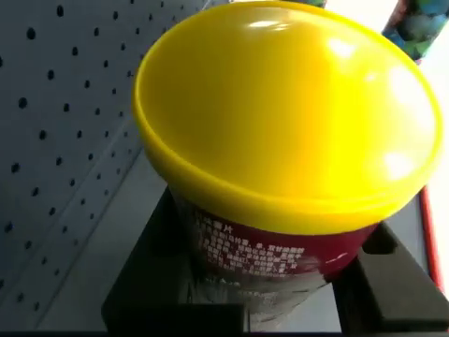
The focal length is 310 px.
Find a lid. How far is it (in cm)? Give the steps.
Position in the image: (286, 106)
Edges: (137, 76), (433, 158)
Size in the image = sqrt((433 - 137)**2 + (158 - 76)**2) = 307 px
True size ~ 6.0 cm
Depth = focal length * true size / size in the image = 310 * 6.0 / 307 = 6.1 cm
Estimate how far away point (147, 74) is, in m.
0.062
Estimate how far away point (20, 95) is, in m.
0.159
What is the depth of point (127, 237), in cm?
25.6
